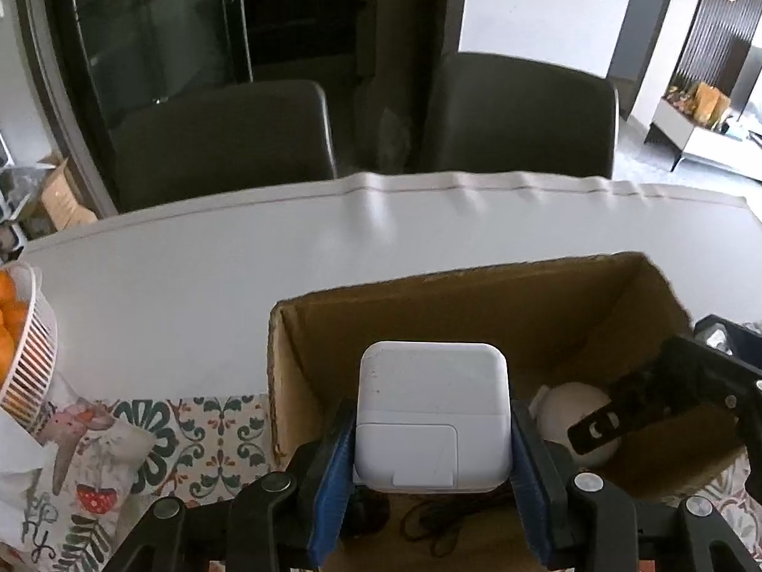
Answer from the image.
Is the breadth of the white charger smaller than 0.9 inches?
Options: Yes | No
No
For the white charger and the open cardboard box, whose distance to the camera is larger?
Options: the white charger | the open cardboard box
the open cardboard box
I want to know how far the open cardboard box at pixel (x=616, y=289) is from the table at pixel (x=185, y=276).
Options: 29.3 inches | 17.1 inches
17.1 inches
